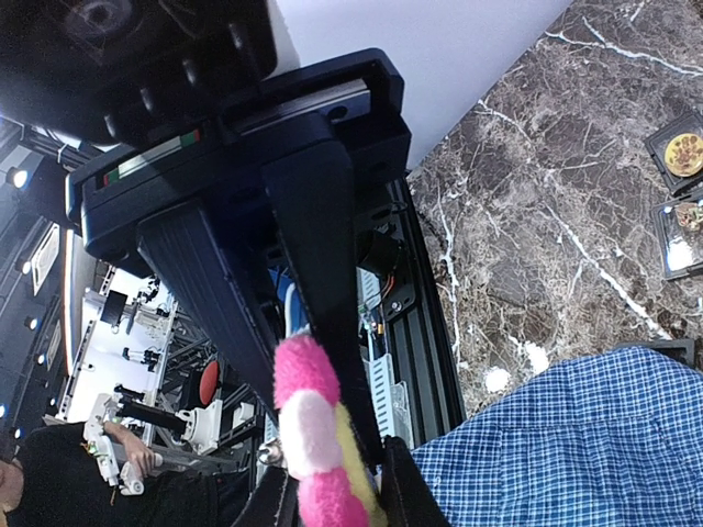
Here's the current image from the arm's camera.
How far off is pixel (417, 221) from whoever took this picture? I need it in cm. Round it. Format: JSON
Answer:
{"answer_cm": 59}
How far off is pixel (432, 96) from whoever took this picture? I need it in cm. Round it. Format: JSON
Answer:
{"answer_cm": 55}
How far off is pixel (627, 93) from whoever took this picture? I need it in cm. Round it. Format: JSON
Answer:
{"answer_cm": 30}
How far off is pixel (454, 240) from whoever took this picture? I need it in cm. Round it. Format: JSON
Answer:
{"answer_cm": 49}
